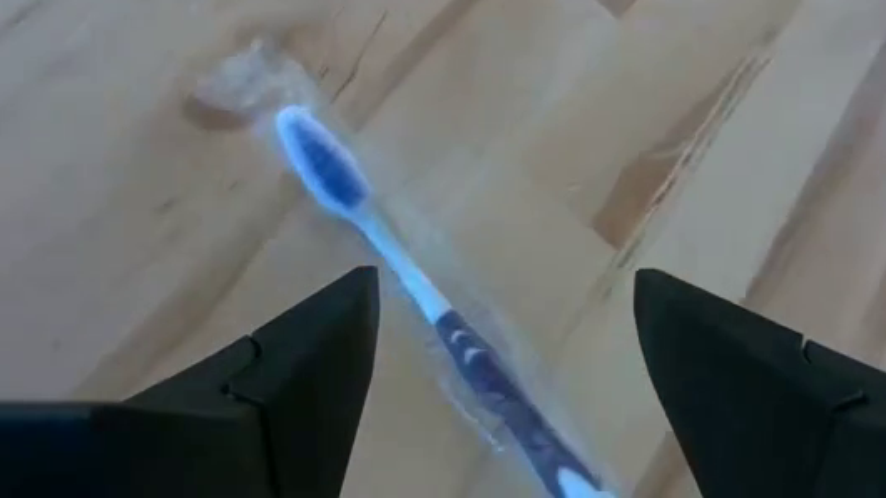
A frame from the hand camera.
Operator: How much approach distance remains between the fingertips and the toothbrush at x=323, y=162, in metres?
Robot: About 0.04m
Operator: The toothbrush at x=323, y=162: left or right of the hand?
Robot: Left
